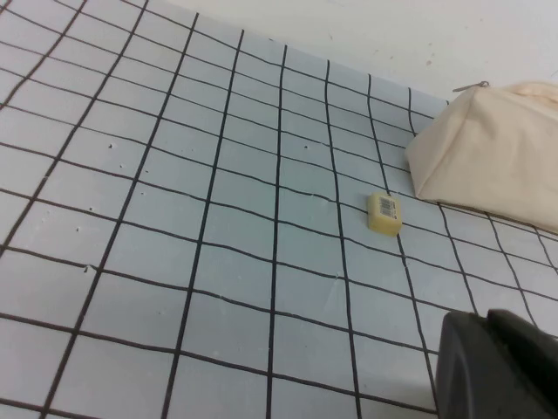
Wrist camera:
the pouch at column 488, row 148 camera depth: 41.2 cm
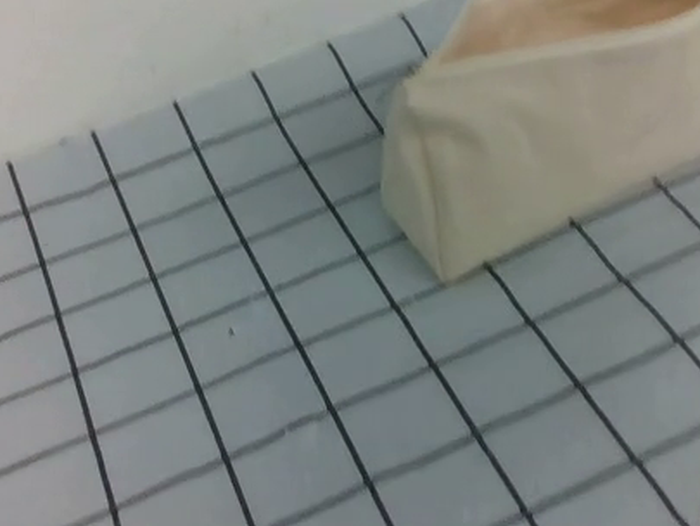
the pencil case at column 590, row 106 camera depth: 43.8 cm
